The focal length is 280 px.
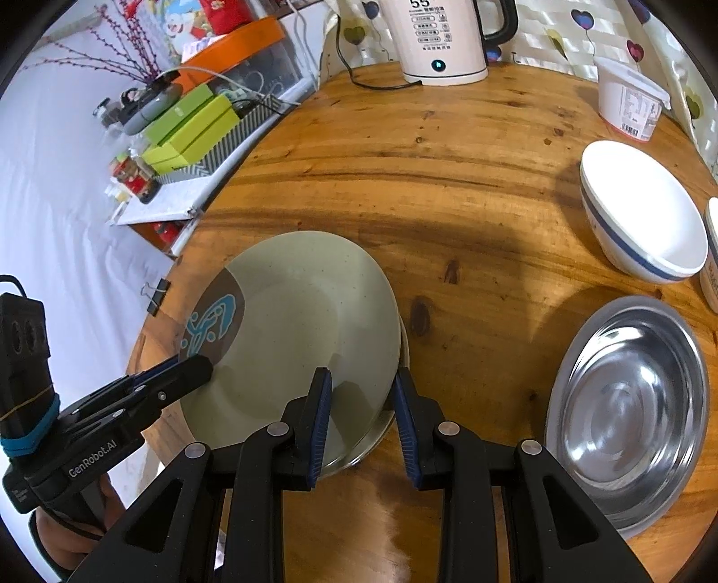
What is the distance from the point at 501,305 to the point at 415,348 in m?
0.061

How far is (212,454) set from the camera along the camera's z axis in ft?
0.220

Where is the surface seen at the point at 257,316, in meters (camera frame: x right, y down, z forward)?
(-0.063, 0.008, 0.165)

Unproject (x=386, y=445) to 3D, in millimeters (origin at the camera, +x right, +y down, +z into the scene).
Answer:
(16, 82, 145)

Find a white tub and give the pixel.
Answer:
(628, 99)

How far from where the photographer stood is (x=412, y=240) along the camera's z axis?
0.199 m

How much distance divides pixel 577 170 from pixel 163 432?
476 mm

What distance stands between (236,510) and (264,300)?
13.6 cm

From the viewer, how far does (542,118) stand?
21.7cm

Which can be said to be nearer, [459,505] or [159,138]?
[459,505]

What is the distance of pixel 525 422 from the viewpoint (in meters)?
0.124

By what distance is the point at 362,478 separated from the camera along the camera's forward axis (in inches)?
5.54

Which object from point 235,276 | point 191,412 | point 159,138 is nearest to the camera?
point 191,412

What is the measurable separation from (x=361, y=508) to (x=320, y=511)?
2.8 cm

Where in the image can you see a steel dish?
[628, 408]

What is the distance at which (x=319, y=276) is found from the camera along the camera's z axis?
0.509ft

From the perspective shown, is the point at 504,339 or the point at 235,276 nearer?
the point at 504,339

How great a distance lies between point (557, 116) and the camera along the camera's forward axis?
21.2cm

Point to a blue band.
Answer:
(625, 241)

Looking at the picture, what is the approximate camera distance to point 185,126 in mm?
343
